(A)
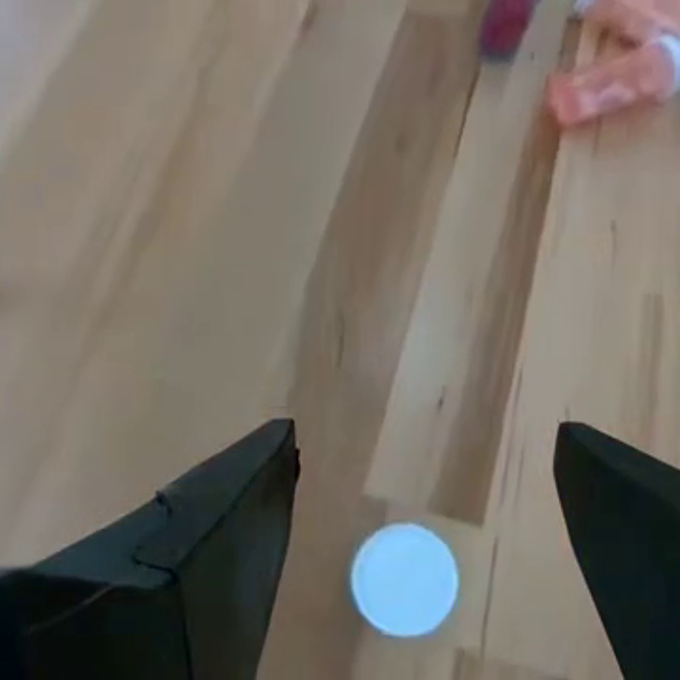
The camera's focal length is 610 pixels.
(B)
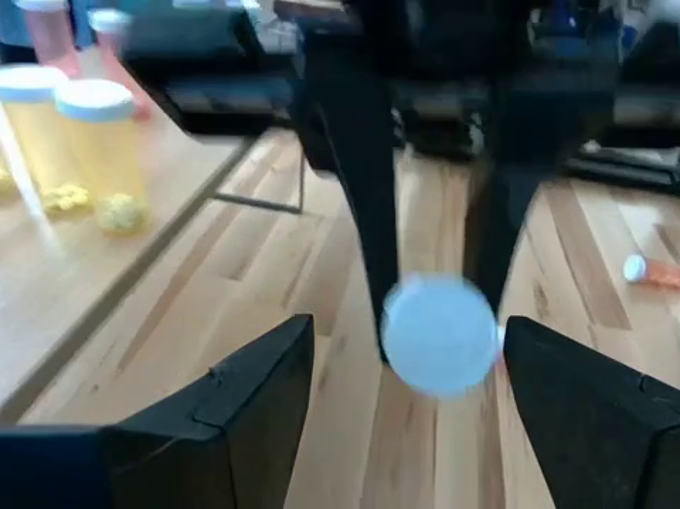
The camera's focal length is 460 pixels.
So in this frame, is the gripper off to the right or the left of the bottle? Right
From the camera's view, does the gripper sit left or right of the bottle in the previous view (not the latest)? Left
